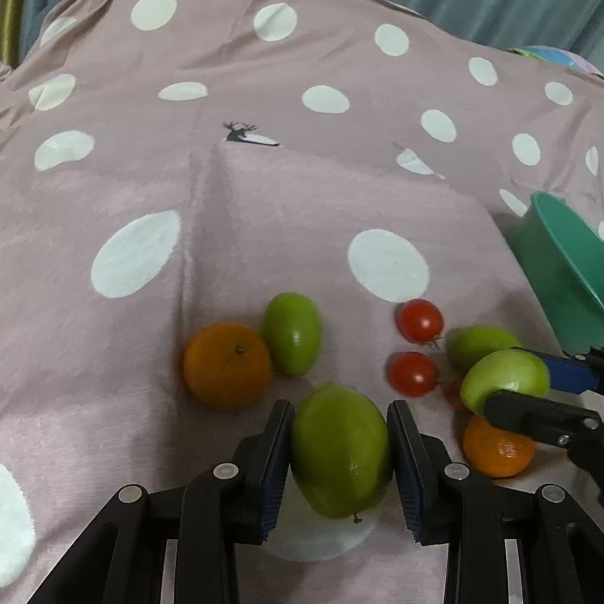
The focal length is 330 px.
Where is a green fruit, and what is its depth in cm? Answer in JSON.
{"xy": [340, 442], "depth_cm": 9.5}
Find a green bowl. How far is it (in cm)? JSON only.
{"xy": [590, 302], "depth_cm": 22.1}
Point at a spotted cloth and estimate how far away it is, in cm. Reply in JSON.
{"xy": [263, 121], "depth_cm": 33.3}
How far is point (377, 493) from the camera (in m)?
0.092
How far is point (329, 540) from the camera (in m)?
0.117
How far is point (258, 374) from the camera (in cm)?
14.9
